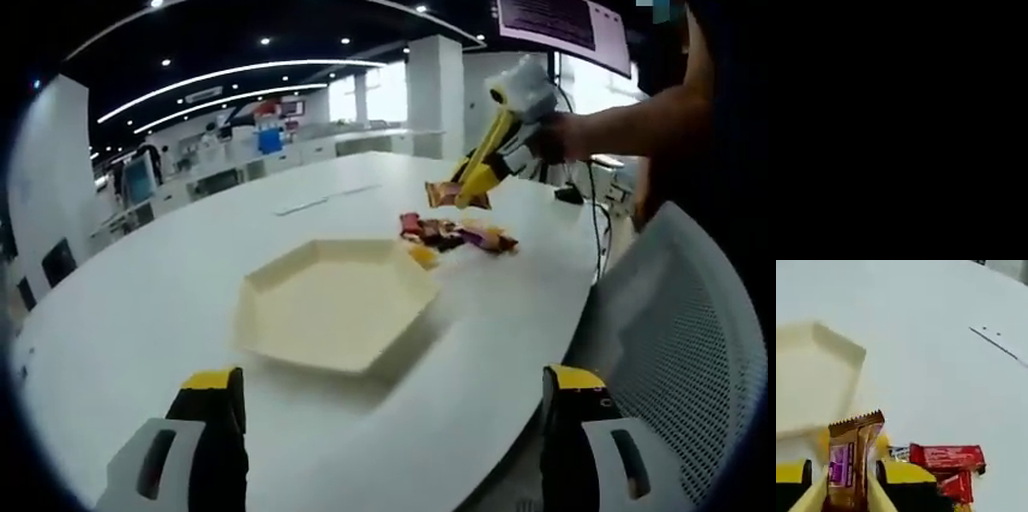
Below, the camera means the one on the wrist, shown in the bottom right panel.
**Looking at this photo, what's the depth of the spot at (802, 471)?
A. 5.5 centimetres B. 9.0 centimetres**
B

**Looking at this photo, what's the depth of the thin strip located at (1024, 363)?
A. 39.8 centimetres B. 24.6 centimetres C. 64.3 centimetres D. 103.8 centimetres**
A

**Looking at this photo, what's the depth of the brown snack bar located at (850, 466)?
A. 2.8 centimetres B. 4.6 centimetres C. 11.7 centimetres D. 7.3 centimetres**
C

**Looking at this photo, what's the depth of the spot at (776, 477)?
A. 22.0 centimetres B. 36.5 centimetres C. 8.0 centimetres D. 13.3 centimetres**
C

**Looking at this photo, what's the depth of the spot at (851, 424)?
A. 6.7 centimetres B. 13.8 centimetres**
B

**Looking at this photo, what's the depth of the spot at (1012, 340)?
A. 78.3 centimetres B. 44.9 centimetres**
B

